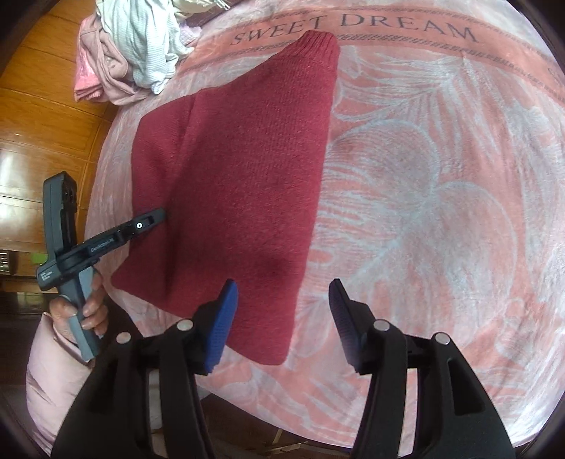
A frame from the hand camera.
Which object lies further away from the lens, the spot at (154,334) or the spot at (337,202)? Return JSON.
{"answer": "spot at (154,334)"}
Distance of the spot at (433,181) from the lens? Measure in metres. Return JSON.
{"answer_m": 0.145}
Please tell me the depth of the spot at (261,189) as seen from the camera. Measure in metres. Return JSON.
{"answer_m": 0.154}
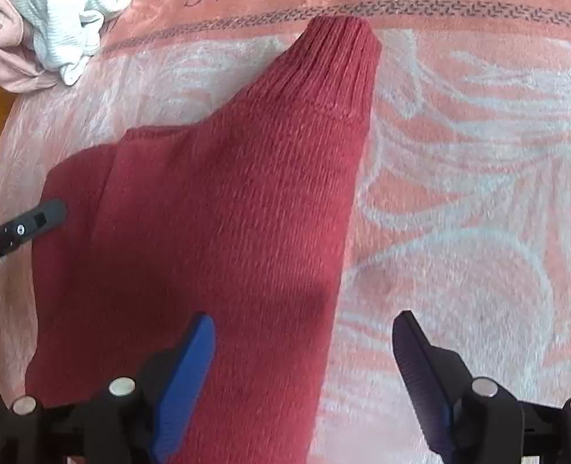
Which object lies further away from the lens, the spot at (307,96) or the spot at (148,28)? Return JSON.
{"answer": "spot at (148,28)"}
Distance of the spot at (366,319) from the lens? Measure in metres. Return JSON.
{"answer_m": 0.163}
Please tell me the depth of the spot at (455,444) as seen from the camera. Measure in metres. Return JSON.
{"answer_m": 0.061}
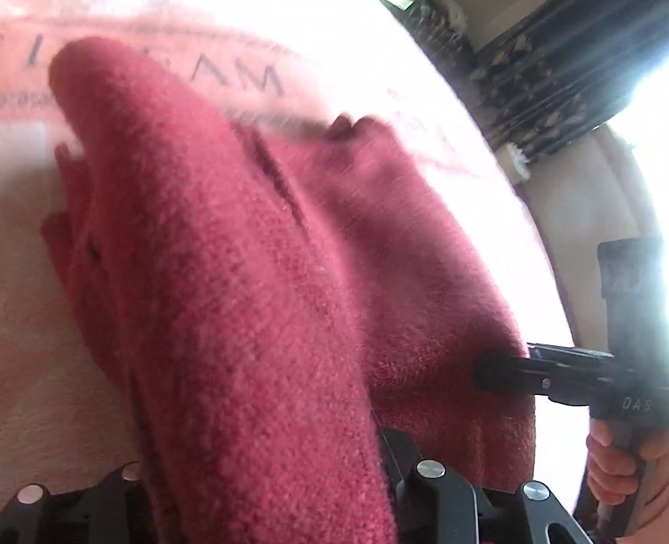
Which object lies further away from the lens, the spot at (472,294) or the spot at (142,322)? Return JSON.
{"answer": "spot at (472,294)"}
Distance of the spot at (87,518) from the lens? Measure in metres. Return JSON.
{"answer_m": 0.051}
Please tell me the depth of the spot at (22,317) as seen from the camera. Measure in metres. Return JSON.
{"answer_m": 0.100}
